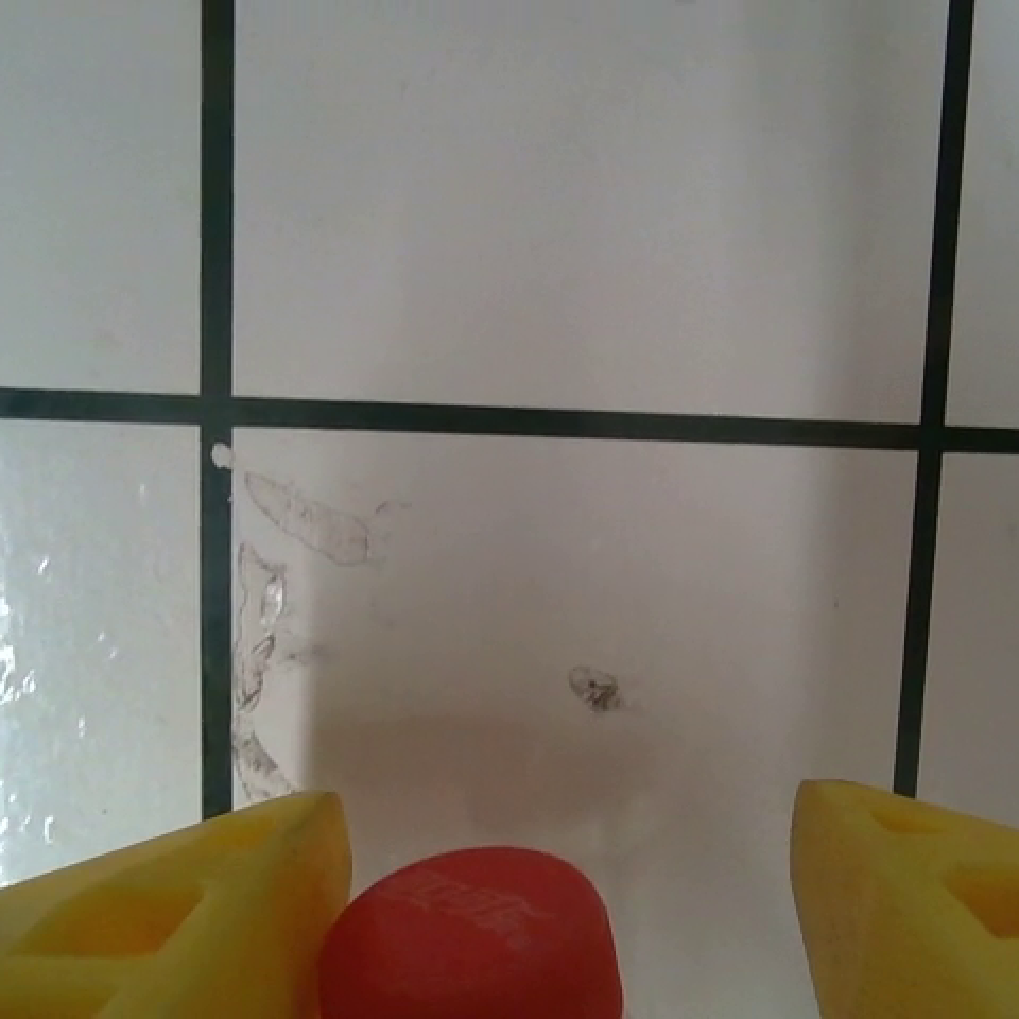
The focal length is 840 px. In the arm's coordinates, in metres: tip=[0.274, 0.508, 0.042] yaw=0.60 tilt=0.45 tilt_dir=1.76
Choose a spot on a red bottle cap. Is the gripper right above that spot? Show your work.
Red bottle cap: at (468, 935)
Going straight down, the gripper lands at: (565, 827)
Gap right in the image ≈ -0.012 m
Gap up in the image ≈ -0.004 m
Image right, in the arm's axes = (cos(yaw), sin(yaw)) = (cos(0.60), sin(0.60)) = (0.825, 0.565)
Image up, in the arm's axes = (-sin(yaw), cos(yaw)) = (-0.565, 0.825)
Move = gap right × image right + gap up × image up = -0.012 × (0.825, 0.565) + (-0.004) × (-0.565, 0.825) = (-0.008, -0.010) m
New position = tip + move = (0.274, 0.508) + (-0.008, -0.010) = (0.266, 0.498) m
Distance to move = √((-0.008)² + (-0.010)²) = 0.013 m
Lined up (within 0.02 m)? 0.013 < 0.02, so yes
